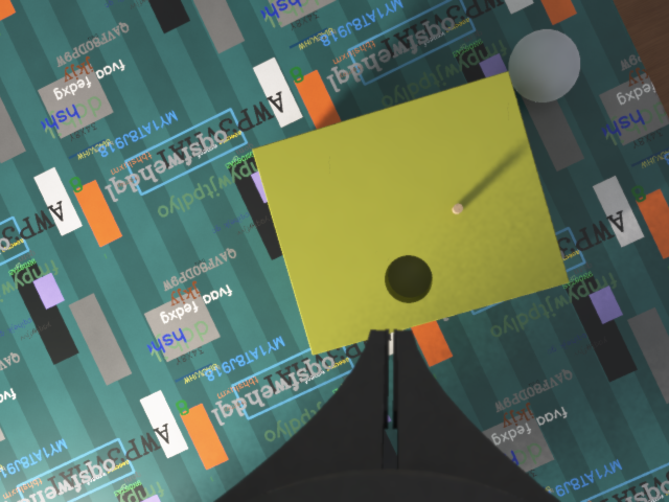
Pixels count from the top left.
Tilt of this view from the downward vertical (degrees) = 9
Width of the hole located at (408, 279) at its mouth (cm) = 2.6
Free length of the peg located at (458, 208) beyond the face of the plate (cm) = 1.7
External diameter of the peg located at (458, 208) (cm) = 0.5
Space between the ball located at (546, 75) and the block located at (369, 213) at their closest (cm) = 1.1
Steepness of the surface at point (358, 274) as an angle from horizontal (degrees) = 0
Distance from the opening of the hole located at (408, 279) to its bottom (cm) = 3.0
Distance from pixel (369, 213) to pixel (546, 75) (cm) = 13.4
